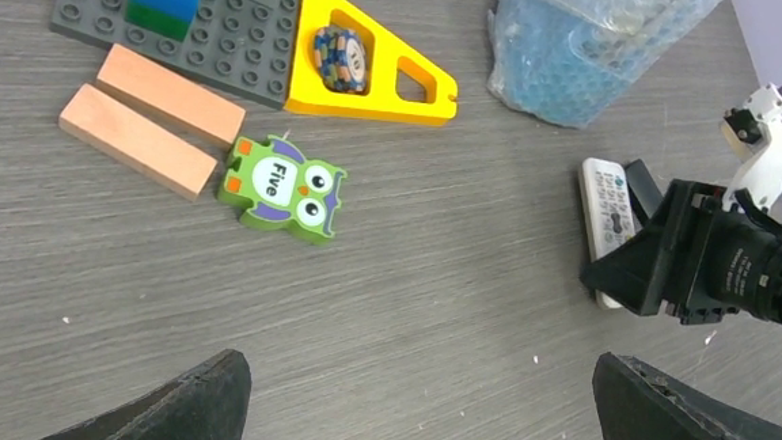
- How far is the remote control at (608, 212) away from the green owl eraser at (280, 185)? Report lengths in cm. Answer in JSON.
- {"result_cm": 28.6}
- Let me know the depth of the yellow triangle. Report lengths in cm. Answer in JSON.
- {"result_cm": 39.4}
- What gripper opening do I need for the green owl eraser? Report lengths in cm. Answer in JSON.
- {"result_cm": 6.8}
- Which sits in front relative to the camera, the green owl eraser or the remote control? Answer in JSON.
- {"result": "green owl eraser"}
